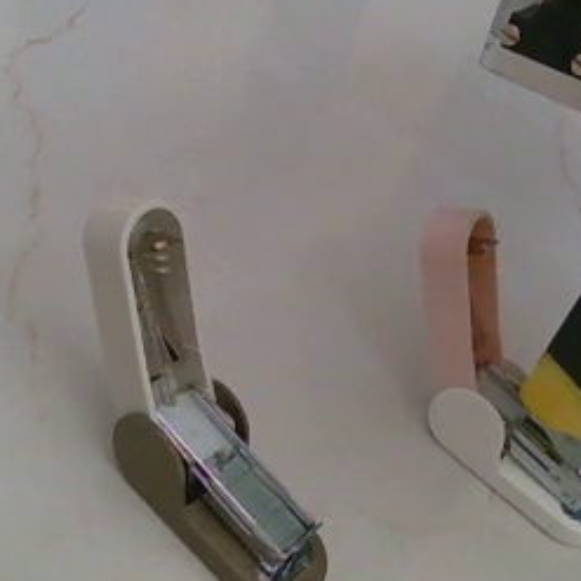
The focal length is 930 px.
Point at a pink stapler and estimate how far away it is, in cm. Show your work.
Pixel: (542, 471)
Edges: (423, 240), (559, 542)
Size in pixels = sqrt((559 - 423)**2 + (542 - 240)**2) = 331 px
Physical size ~ 10.4 cm
Depth = focal length * physical size / size in pixels = 930 * 10.4 / 331 = 29.2 cm
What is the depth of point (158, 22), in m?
0.427
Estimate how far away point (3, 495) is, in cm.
23.3
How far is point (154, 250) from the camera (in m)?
0.227
